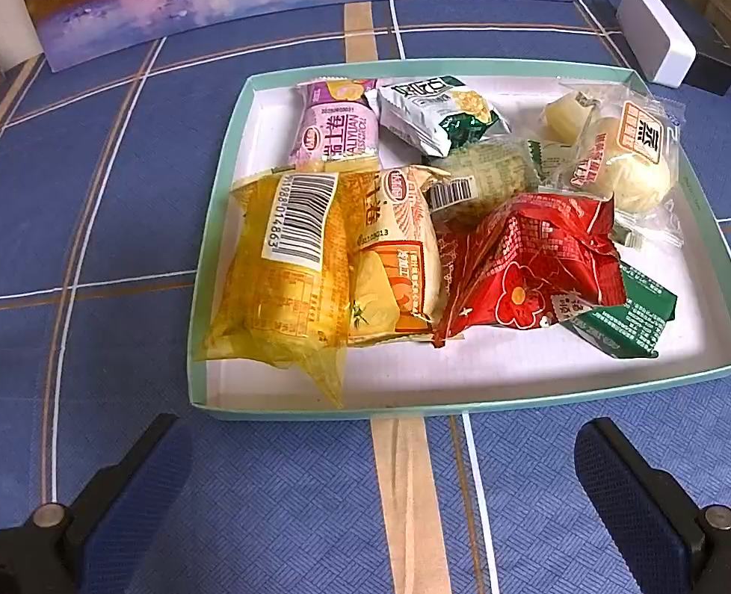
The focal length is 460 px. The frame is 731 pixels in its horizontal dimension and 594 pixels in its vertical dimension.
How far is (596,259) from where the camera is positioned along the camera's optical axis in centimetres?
15.7

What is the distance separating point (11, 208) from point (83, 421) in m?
0.224

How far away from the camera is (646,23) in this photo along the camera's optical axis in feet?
0.974

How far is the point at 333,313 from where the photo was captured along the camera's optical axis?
17.9cm

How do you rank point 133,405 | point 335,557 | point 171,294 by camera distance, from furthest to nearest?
point 171,294 > point 133,405 > point 335,557

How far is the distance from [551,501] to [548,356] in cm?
7.4

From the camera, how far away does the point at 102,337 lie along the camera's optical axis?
0.247 metres

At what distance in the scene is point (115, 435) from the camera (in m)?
0.221

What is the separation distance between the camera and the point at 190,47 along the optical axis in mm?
374

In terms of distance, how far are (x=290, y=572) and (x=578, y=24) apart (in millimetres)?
485

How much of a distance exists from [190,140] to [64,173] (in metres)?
0.124

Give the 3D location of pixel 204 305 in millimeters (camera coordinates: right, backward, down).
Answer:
(-82, -225, 5)

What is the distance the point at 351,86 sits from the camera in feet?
0.876

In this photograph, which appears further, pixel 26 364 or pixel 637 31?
pixel 637 31

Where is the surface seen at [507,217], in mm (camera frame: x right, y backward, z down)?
(55, -172, -31)

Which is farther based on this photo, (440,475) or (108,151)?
(108,151)

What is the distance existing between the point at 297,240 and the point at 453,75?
0.653 ft

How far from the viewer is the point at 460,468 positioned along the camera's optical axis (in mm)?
201

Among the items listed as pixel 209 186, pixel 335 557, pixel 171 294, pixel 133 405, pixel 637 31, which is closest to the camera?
pixel 335 557

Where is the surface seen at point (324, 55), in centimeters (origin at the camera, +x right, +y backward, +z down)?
(-3.5, -34.3, -20.0)

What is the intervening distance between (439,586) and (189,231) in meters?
0.246

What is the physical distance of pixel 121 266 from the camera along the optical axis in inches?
10.57
